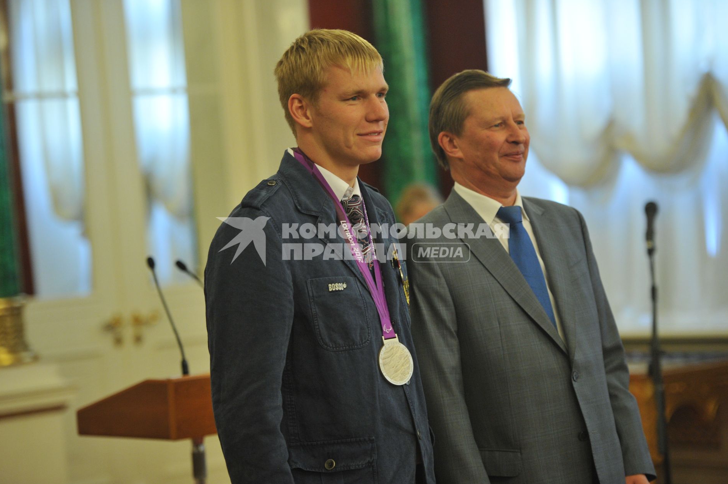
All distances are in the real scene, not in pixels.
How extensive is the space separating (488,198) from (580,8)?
4.56 meters

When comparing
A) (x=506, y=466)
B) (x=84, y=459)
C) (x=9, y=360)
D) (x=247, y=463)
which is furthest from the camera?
(x=84, y=459)

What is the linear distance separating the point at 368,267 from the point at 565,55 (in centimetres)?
533

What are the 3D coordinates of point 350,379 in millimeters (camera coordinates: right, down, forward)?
(-25, 261, 2816)

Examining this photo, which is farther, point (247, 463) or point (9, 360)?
point (9, 360)

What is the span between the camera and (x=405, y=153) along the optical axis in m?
9.38

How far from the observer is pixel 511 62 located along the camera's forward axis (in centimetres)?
880

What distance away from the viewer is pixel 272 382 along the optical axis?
2640mm

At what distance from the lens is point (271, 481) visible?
2548mm

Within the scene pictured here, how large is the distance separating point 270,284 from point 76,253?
6.44 m

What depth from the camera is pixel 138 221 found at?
9.12m

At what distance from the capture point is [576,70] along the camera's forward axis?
8.20 m

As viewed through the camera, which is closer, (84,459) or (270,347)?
(270,347)

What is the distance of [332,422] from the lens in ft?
9.13

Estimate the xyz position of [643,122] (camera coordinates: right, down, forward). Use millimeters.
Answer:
(1467, -630, 7776)

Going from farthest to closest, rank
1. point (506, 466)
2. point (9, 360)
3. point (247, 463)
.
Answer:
point (9, 360)
point (506, 466)
point (247, 463)

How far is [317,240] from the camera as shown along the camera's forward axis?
2.96 metres

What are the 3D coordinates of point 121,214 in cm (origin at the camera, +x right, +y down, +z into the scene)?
(-149, -17, 905)

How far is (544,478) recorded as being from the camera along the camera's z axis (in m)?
3.38

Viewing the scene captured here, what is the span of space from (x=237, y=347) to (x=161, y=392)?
1627 millimetres

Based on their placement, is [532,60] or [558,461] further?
[532,60]

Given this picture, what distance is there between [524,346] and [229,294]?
3.29 ft

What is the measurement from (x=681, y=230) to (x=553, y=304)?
13.5 feet
